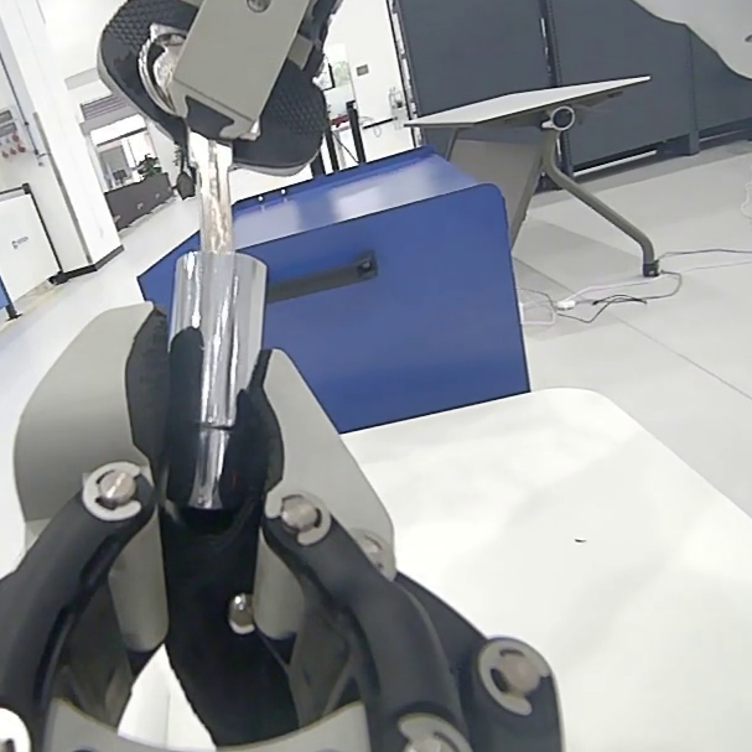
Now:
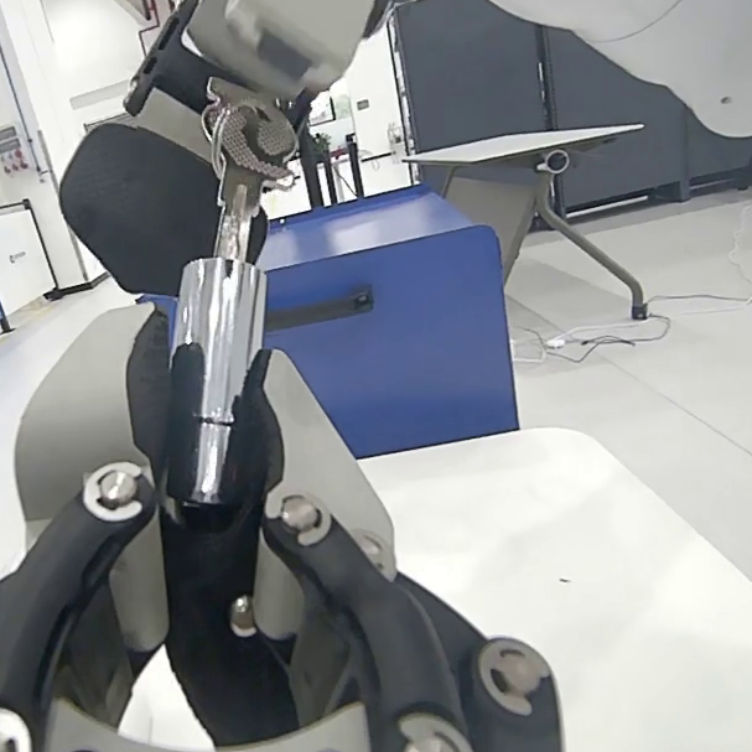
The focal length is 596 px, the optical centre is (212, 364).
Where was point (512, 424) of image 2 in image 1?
[523, 386]
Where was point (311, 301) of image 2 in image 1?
[315, 270]
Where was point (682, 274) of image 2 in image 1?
[693, 229]
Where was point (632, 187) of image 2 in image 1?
[640, 142]
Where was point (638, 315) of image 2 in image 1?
[649, 272]
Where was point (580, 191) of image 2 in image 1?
[587, 148]
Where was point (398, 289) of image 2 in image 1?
[403, 254]
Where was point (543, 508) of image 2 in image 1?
[557, 468]
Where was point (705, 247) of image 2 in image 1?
[716, 200]
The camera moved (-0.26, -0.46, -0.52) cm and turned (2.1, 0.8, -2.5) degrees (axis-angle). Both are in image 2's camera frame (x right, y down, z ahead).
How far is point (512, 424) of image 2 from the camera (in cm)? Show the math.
Match in image 1: (523, 386)
Lens distortion: small
Corrected for the turn = (523, 386) rotated by (-2.1, -0.8, 2.5) degrees = (512, 421)
Disparity in y = 421 − 424 = -3 px, too small to triangulate
Depth by eye ≈ 65.3 cm
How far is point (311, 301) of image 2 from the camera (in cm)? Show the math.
Match in image 1: (315, 270)
Lens distortion: small
Corrected for the turn = (315, 270) rotated by (-2.1, -0.8, 2.5) degrees = (309, 297)
Disparity in y = 297 − 301 = -4 px, too small to triangulate
Depth by eye ≈ 65.9 cm
